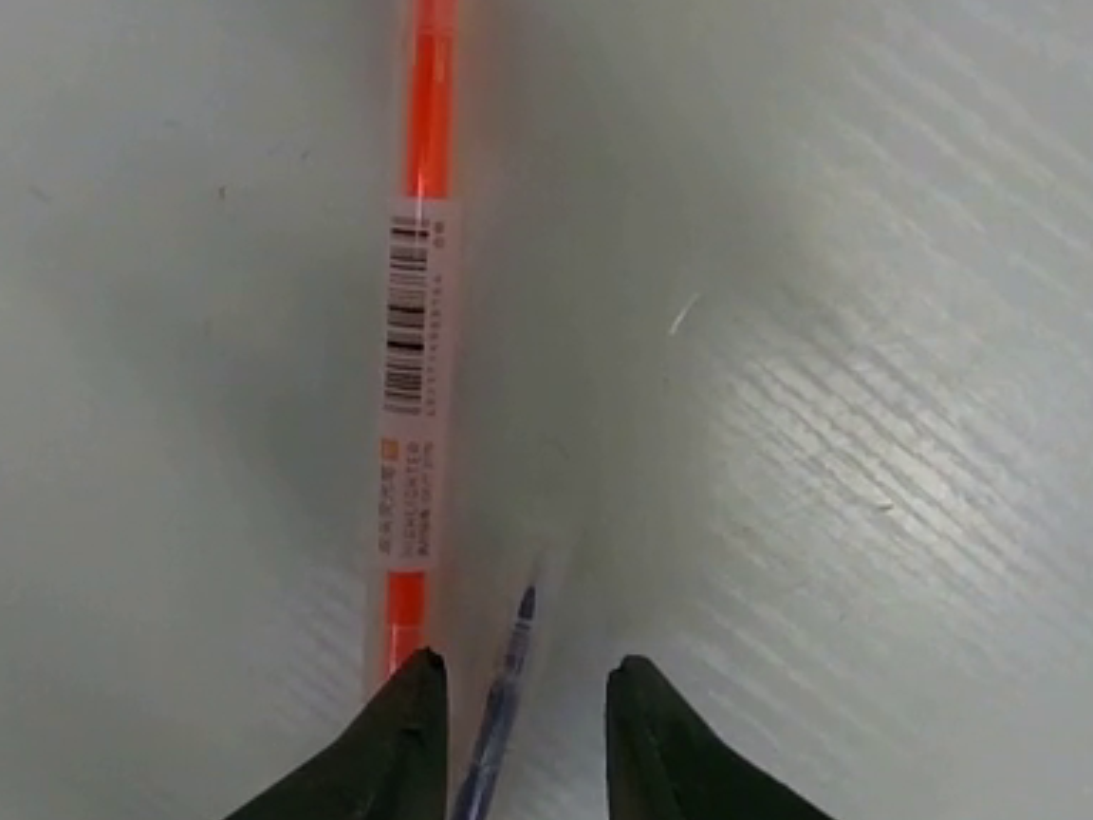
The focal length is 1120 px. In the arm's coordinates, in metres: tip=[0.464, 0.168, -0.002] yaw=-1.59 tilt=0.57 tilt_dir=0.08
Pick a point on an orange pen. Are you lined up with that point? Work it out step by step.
Orange pen: at (428, 229)
Going straight down, the gripper lands at: (531, 638)
Error right in the picture: about -0.013 m
Error up in the picture: about 0.057 m
Picture right, in the arm's axes = (cos(yaw), sin(yaw)) = (cos(-1.59), sin(-1.59)) = (-0.019, -1.000)
Picture up, in the arm's axes = (-sin(yaw), cos(yaw)) = (1.000, -0.019)
Move = error right * picture right + error up * picture up = -0.013 * (-0.019, -1.000) + 0.057 * (1.000, -0.019) = (0.057, 0.012) m
Target = tip + move = (0.464, 0.168) + (0.057, 0.012) = (0.521, 0.180) m
Distance to move = sqrt(0.057^2 + 0.012^2) = 0.058 m
Lined up (within 0.02 m)? 0.058 >= 0.02, so no
